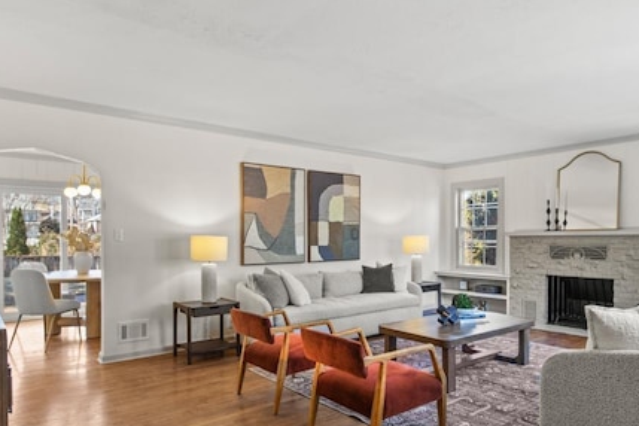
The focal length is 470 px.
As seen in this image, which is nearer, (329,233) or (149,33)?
(149,33)

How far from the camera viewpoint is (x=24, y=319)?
274 inches

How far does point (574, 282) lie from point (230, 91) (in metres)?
5.19

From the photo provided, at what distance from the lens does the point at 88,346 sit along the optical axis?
17.6 feet

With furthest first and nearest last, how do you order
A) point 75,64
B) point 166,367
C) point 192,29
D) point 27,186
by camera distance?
1. point 27,186
2. point 166,367
3. point 75,64
4. point 192,29

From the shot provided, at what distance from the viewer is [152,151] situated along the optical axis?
503 centimetres

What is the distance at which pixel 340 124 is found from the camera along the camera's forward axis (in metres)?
5.42

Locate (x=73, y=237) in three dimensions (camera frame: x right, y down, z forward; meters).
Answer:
(-3.30, 0.34, 6.33)

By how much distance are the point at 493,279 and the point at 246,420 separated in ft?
17.2

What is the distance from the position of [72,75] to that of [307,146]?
314cm

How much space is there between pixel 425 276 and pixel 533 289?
5.73 feet

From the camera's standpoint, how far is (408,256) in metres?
7.58

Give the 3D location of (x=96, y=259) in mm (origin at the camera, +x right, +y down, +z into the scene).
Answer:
(-3641, 779, 7647)

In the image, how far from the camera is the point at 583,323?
20.3 ft

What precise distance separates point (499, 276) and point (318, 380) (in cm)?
509

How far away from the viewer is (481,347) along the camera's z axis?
16.6 feet

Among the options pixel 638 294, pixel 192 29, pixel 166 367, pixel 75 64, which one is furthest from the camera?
pixel 638 294

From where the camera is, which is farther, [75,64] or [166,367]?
[166,367]

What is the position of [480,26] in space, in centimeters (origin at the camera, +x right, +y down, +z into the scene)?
(98, -113, 301)

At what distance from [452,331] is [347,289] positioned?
2393mm

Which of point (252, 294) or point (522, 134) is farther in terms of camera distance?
point (522, 134)

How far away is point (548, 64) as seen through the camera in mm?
3650

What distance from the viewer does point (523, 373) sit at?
165 inches
